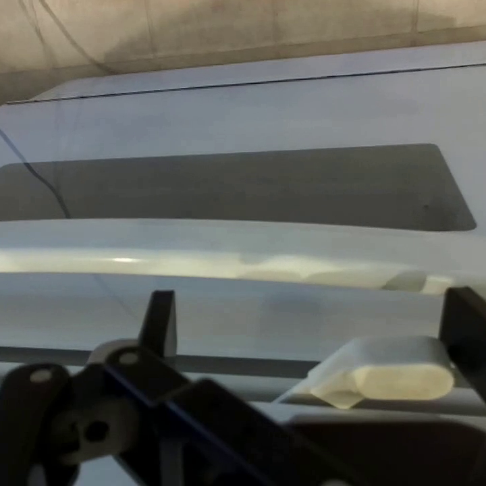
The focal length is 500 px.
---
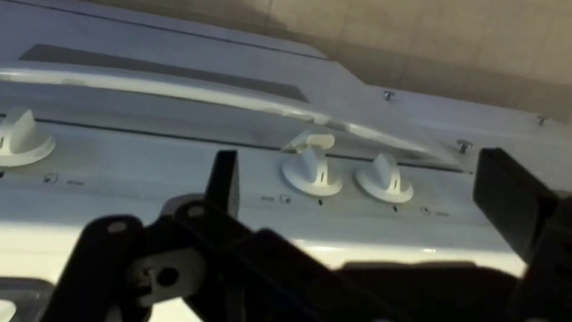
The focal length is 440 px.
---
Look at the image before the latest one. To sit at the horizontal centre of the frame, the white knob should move left.
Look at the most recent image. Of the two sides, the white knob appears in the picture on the left.
